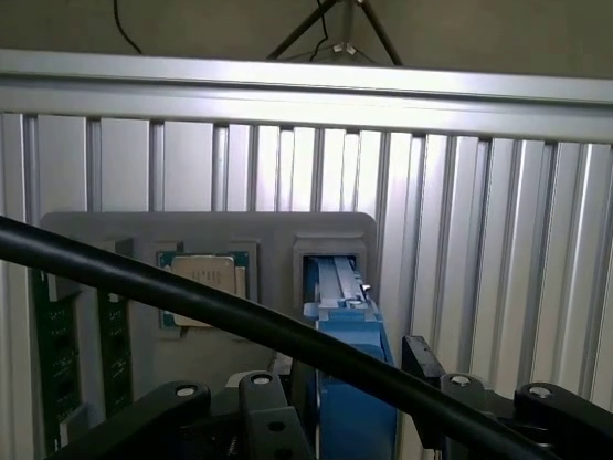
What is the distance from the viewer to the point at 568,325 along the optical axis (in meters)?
0.27

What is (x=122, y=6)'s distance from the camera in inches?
43.26

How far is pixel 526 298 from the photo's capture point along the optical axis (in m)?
0.27

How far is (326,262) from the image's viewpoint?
217 mm

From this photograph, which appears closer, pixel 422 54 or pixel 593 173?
pixel 593 173

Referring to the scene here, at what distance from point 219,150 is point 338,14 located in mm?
847

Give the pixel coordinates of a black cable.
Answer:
(131, 276)

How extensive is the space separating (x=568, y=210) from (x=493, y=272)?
0.06 m

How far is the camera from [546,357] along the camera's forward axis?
271mm

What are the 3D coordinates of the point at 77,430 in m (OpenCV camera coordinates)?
(-0.141, 0.124, 0.268)

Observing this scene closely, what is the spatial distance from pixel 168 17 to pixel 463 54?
0.76 m

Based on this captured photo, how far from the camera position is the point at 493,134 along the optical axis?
0.26 meters

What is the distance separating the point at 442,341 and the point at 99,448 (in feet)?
0.76

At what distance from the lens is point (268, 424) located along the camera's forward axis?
0.08m

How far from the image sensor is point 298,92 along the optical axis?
26.4cm

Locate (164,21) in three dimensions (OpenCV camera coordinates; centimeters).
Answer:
(-35.7, -52.3, 109.9)

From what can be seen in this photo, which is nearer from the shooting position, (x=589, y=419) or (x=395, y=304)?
(x=589, y=419)

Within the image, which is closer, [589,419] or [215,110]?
[589,419]
